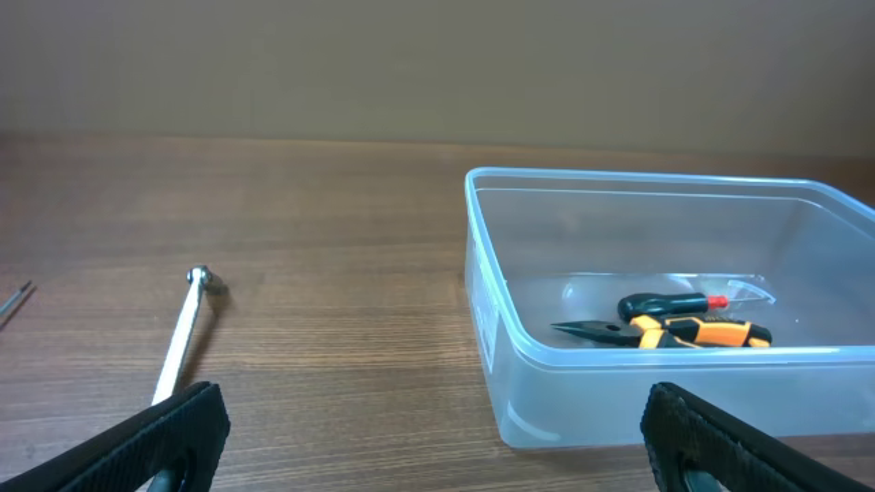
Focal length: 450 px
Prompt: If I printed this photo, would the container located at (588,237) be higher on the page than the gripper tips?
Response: Yes.

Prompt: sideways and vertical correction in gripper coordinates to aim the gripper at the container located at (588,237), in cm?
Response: 12.6 centimeters right, 8.4 centimeters down.

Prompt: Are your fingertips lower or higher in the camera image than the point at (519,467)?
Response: Higher.

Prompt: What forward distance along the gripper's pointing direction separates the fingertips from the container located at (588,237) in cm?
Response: About 26.7 centimeters.

